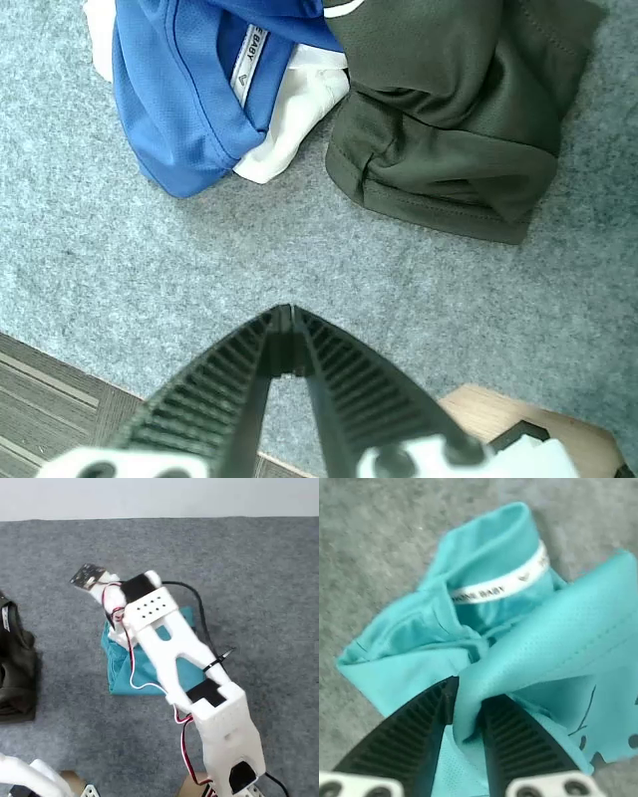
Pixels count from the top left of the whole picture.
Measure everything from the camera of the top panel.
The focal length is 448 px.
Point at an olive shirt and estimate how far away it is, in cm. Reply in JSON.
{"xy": [460, 110], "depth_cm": 20.6}
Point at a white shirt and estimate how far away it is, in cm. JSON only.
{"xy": [290, 124], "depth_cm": 23.5}
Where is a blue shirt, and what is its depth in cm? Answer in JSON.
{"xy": [190, 89], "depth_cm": 22.2}
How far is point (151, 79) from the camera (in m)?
0.221
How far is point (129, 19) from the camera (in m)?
0.215
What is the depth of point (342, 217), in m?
0.255
